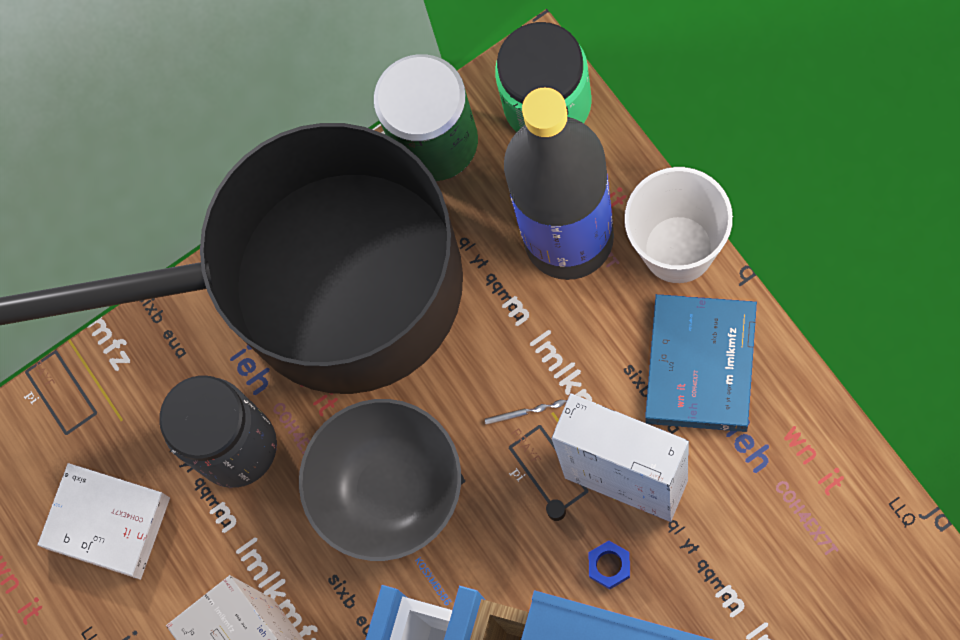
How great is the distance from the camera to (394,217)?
5.358 feet

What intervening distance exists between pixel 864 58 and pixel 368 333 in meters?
1.16

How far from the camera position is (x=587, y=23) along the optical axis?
2.59 m

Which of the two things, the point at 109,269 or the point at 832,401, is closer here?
the point at 832,401

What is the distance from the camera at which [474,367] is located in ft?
5.24

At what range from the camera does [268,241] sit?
163.9cm

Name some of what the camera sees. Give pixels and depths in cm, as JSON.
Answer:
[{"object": "jar", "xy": [217, 431], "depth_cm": 147.6}]

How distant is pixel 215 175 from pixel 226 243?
0.84 metres

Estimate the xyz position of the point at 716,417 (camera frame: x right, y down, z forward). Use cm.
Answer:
(18.9, 7.8, 154.1)

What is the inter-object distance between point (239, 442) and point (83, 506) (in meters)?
0.17

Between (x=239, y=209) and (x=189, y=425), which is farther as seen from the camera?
(x=239, y=209)

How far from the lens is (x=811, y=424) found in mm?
1557

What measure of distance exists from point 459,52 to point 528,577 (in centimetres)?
119.1

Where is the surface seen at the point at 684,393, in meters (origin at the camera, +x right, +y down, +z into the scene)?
(0.164, 0.059, 1.549)

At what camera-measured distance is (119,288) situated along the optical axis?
4.959ft

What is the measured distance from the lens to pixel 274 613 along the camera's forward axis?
1.50 meters

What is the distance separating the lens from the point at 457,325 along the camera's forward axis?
5.276ft

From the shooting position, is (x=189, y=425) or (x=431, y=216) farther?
(x=431, y=216)
